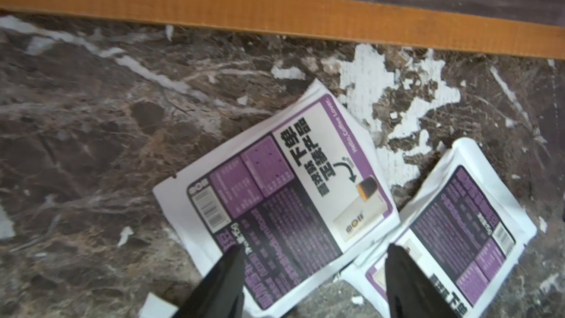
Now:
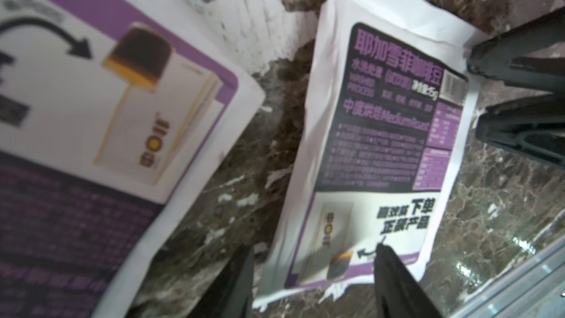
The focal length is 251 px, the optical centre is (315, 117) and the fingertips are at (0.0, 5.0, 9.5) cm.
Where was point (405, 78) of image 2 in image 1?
[475, 207]
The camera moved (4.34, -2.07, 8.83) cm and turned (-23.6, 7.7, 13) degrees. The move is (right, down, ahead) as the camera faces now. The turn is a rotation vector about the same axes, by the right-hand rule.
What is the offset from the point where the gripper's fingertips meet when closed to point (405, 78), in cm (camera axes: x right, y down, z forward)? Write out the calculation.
Same point in image 1: (475, 207)
Lens distortion: small, but non-square pixels can throw off triangulation
Depth ≈ 10.0 cm
Right of the camera = (x - centre x) · depth / focal length = (405 - 315) · 10.0 / 251 = 3.6 cm
Down from the camera = (y - centre y) · depth / focal length = (78 - 117) · 10.0 / 251 = -1.6 cm
From the fingertips = (right, down, depth) - fingertips = (3.6, -1.6, 10.0) - (0.0, 5.0, 9.5) = (3.6, -6.6, 0.5) cm
Is that point where the fingertips would close? no
